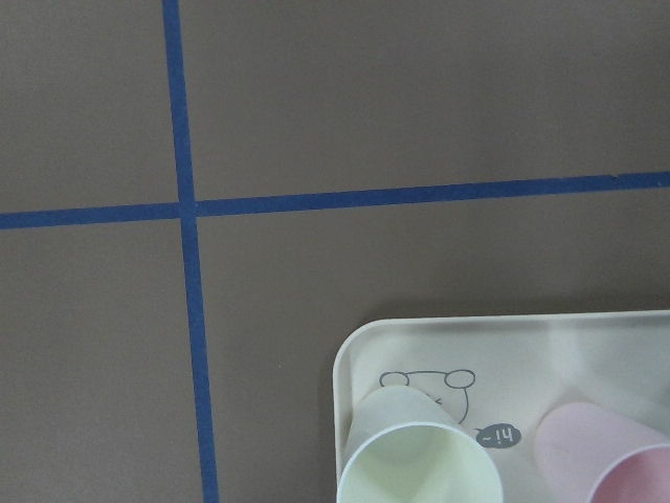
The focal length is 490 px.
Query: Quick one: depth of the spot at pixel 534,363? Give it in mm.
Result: Relative to the camera, the spot at pixel 534,363 sits at a depth of 305 mm.
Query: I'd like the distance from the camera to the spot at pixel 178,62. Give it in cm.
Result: The depth of the spot at pixel 178,62 is 29.7 cm.
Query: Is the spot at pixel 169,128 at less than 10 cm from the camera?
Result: no
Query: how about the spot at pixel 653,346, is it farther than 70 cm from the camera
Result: no
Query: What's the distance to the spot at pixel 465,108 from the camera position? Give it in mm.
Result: The distance between the lens and the spot at pixel 465,108 is 299 mm.
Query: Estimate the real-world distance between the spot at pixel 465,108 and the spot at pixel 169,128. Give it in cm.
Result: Measured point to point, the spot at pixel 465,108 and the spot at pixel 169,128 are 18.2 cm apart.
